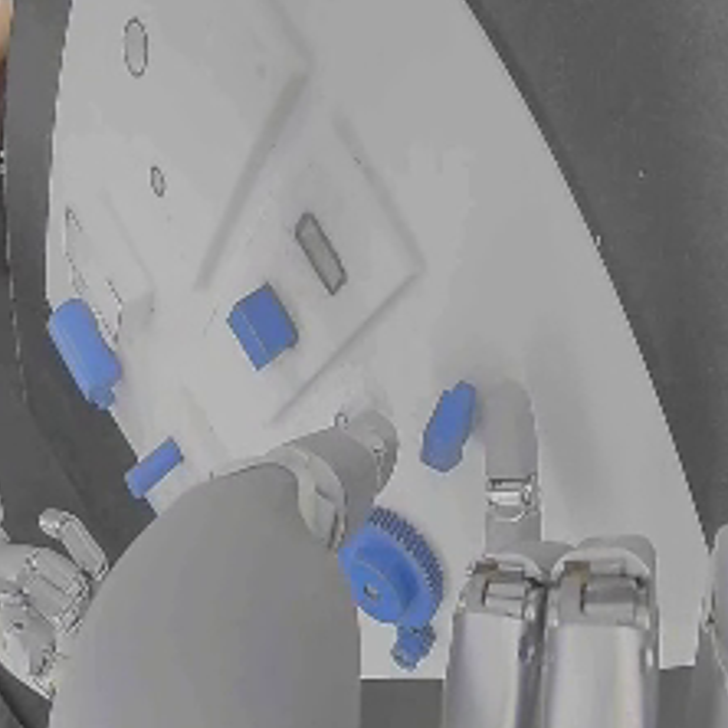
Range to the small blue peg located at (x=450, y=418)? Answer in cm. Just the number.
14.0
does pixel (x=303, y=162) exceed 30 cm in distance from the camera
no
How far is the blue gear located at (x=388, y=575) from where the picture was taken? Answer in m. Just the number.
0.195
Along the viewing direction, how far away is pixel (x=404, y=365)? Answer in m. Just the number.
0.167
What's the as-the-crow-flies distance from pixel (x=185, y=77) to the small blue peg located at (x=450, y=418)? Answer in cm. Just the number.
15.5
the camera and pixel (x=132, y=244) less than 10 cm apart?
no
